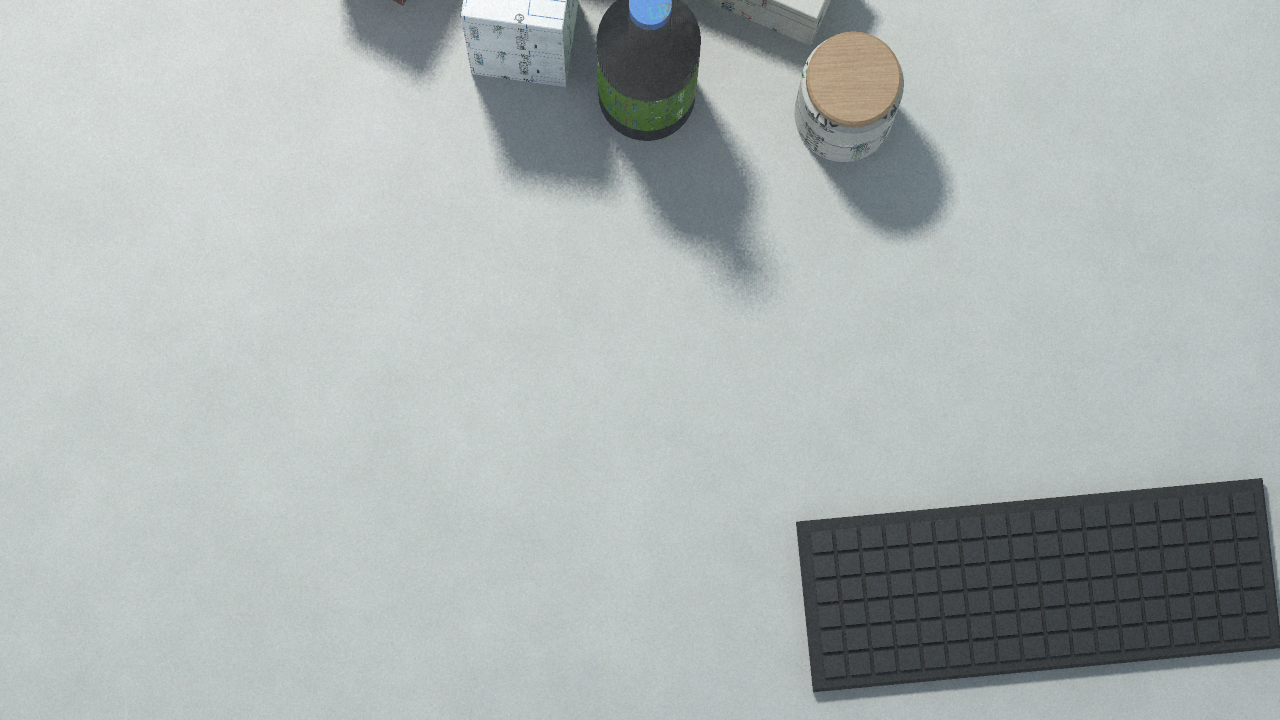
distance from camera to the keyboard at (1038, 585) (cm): 286
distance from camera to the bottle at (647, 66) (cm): 271
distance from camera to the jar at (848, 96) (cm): 279
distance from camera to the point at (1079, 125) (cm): 292
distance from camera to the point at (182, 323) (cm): 290
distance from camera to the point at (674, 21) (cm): 270
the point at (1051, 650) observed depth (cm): 285
